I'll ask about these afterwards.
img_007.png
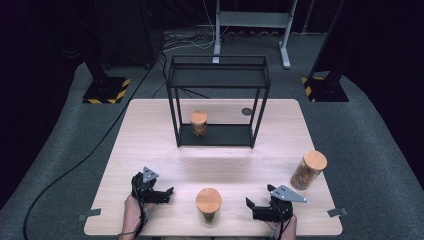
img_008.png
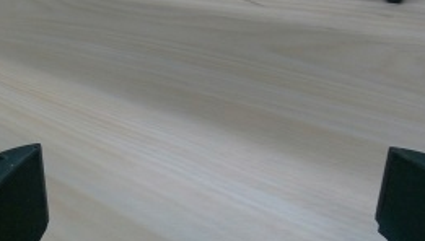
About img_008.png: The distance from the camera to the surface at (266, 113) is 7 in.
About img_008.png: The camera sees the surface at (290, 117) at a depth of 7 in.
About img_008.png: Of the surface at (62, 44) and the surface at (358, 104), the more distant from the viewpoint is the surface at (62, 44).
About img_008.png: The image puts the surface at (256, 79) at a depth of 8 in.
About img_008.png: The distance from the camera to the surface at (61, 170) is 7 in.
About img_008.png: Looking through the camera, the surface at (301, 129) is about 7 in away.
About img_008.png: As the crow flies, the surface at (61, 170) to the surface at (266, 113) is 4 in.
